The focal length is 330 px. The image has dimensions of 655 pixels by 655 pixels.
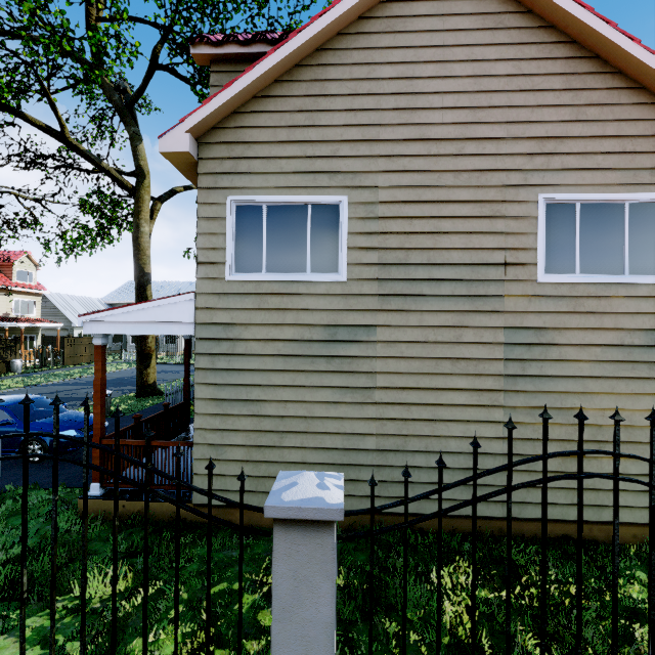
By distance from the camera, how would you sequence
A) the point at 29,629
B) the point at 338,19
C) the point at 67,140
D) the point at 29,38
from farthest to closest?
the point at 67,140 > the point at 29,38 > the point at 338,19 > the point at 29,629

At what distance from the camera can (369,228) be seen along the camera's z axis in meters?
5.31

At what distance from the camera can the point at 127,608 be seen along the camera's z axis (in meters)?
3.77

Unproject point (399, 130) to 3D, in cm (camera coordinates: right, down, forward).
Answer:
(117, -318, 529)

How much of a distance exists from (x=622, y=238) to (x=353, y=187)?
432 cm

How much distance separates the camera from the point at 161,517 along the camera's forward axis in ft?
18.0

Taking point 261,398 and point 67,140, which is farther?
point 67,140

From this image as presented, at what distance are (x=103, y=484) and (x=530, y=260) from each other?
8070 millimetres

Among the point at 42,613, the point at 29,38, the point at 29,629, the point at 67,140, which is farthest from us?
the point at 67,140

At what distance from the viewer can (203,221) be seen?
5.46 meters

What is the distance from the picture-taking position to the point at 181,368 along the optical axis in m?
27.6

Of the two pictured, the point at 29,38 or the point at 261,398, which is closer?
the point at 261,398

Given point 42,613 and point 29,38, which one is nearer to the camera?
point 42,613

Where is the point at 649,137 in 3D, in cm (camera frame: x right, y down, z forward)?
(501, -296, 510)

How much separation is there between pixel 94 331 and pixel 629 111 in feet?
30.7

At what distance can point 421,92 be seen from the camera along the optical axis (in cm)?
528

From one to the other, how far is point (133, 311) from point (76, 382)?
64.7 ft

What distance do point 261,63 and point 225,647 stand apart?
7616 millimetres

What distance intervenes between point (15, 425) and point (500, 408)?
11.0 metres

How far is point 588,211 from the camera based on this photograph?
5.19 metres

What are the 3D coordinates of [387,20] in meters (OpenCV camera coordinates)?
(0.97, -4.97, 5.31)

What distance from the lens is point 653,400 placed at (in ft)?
16.6

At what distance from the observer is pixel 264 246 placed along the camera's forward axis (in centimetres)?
543
